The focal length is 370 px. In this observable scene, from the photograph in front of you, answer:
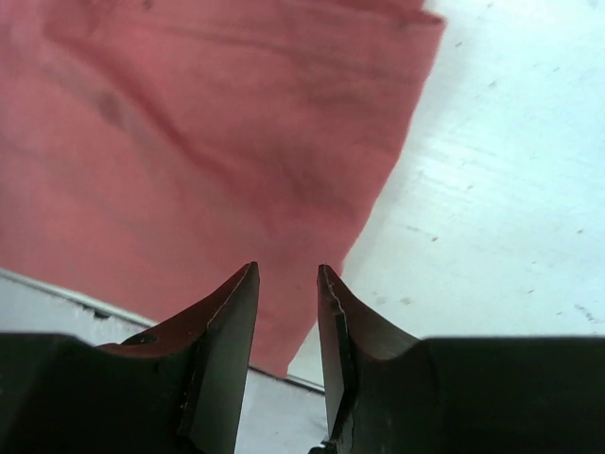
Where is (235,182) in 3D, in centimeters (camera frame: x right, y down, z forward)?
(-3.8, -2.9, 21.0)

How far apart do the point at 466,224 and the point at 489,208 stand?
0.046ft

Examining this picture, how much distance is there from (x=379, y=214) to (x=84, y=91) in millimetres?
172

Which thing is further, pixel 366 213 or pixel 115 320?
pixel 115 320

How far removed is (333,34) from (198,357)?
5.94 inches

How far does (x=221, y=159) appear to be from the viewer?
0.669ft

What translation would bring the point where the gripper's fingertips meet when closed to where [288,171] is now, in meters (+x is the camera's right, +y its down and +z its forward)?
(-0.001, -0.050, 0.051)

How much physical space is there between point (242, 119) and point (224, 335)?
0.133 metres

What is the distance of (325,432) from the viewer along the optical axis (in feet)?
1.050

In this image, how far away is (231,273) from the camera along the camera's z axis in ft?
0.800

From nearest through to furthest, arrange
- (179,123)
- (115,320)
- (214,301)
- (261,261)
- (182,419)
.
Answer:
1. (182,419)
2. (214,301)
3. (179,123)
4. (261,261)
5. (115,320)

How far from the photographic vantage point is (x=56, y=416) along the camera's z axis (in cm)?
3.2

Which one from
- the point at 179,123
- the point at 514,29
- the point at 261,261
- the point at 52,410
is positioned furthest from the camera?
the point at 261,261

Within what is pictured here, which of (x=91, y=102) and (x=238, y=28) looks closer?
(x=238, y=28)

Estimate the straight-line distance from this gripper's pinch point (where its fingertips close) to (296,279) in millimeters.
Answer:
91

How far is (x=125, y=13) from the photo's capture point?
17.4 centimetres

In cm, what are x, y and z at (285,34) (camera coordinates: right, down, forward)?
(-0.8, -9.0, 16.7)

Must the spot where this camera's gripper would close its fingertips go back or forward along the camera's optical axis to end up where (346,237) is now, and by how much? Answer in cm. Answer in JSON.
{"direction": "forward", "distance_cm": 6.8}

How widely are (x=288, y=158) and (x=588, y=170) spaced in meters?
0.146

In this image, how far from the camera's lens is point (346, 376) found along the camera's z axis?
6.9 centimetres

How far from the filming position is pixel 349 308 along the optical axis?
9.9cm

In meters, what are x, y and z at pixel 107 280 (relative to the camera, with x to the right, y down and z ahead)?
(-0.144, 0.035, 0.270)

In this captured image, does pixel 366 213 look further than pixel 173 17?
Yes

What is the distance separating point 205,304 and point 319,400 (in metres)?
0.231

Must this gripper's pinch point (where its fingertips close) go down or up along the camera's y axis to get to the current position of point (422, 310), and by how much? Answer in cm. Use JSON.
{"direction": "down", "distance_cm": 3.3}

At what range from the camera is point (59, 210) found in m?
0.241

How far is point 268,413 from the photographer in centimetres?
32.0
